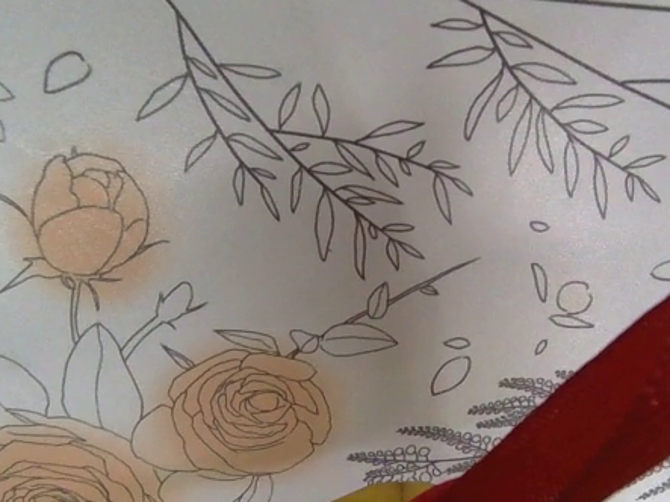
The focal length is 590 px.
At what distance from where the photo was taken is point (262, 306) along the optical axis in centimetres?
9.2

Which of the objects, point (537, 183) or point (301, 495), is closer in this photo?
point (537, 183)

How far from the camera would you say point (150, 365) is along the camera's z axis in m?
0.10

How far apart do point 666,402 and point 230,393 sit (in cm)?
6.7

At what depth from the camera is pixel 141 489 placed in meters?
0.11

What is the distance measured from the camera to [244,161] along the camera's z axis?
84mm

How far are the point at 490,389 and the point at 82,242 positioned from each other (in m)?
0.07

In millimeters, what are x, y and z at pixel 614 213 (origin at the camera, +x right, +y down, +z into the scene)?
(42, -6, 85)

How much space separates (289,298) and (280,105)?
0.03m

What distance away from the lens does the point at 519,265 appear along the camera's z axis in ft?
0.29

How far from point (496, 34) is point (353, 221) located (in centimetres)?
3.2

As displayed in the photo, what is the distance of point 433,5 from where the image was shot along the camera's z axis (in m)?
0.08

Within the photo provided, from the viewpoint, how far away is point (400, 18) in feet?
0.25

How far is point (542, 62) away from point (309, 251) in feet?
0.14

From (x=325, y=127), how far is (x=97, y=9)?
0.03 metres

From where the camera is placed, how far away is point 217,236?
8.8 cm

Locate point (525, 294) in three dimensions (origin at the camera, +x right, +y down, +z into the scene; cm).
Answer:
(3.0, 0.7, 9.0)

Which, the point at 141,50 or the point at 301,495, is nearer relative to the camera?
the point at 141,50

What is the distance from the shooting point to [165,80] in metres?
0.08

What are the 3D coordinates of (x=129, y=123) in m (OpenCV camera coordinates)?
(-0.027, -0.017, 0.083)

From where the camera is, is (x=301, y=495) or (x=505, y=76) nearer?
(x=505, y=76)
